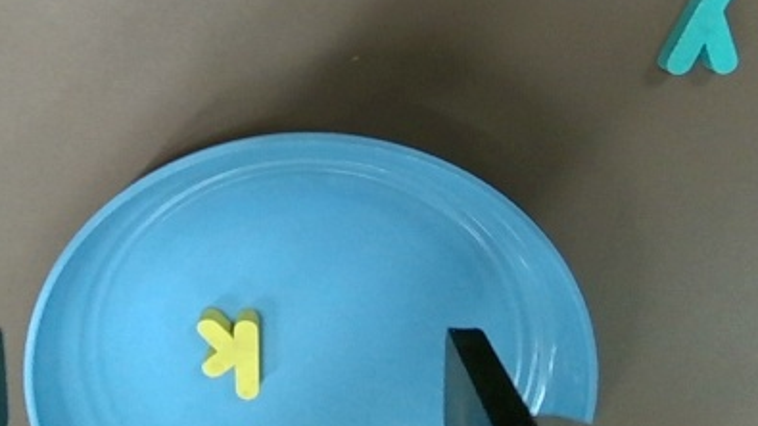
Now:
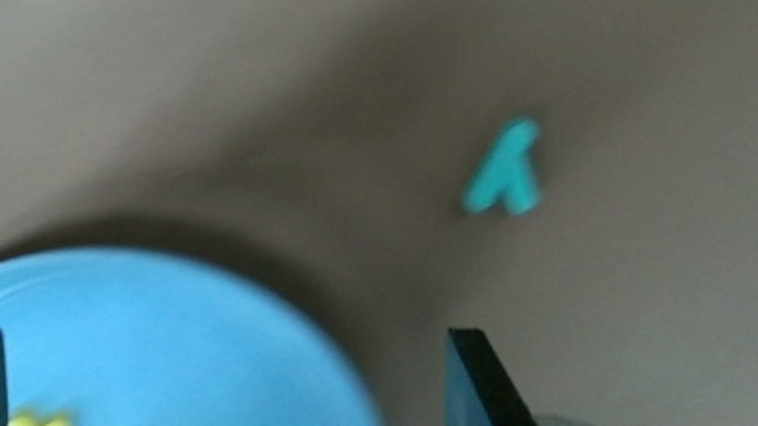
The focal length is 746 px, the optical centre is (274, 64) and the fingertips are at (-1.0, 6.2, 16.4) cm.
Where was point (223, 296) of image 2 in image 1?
[411, 174]
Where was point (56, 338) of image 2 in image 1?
[239, 238]
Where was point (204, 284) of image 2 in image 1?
[389, 165]
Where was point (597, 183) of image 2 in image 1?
out of view
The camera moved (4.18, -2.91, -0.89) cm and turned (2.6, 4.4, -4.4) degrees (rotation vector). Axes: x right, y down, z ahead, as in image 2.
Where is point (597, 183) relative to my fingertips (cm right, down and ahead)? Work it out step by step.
Same point in image 1: out of view, so can't triangulate
Depth ≈ 26.5 cm
Right of the camera = (x - centre x) * depth / focal length = (597 - 274) * 26.5 / 746 = 11.5 cm
Down from the camera = (y - centre y) * depth / focal length = (183 - 64) * 26.5 / 746 = 4.2 cm
From the fingertips = (right, down, depth) - fingertips = (11.5, 4.2, 26.5) - (-1.0, 6.2, 16.4) = (12.5, -2.0, 10.1) cm
Is that point where the fingertips would close? no
